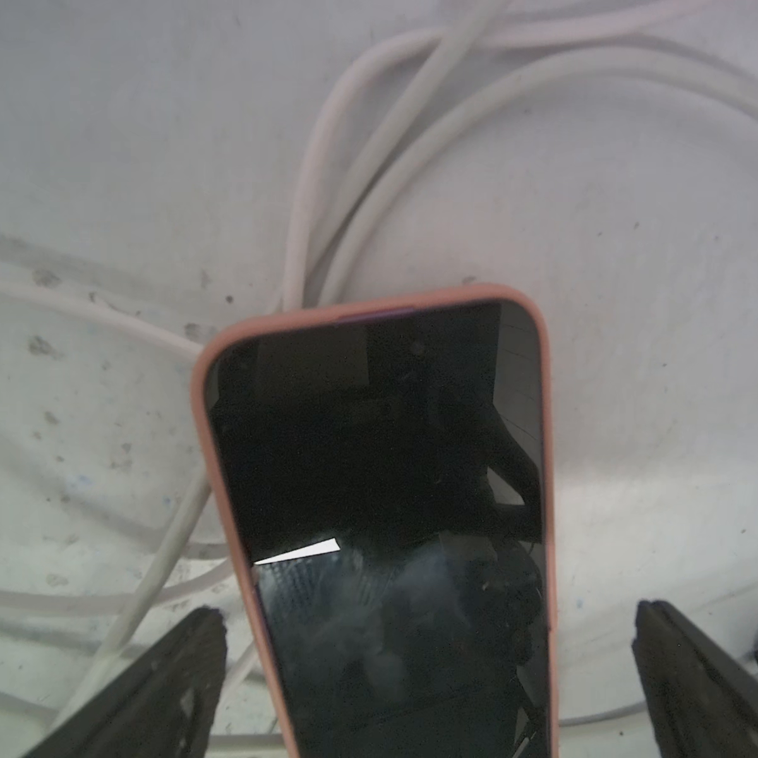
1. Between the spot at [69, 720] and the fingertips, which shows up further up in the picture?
The fingertips.
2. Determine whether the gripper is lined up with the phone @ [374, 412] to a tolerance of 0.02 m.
No.
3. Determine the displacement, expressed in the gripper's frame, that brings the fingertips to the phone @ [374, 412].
Left: 0.008 m, up: 0.043 m, forward: 0.013 m.
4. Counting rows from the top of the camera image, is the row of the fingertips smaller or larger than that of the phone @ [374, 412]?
Larger.
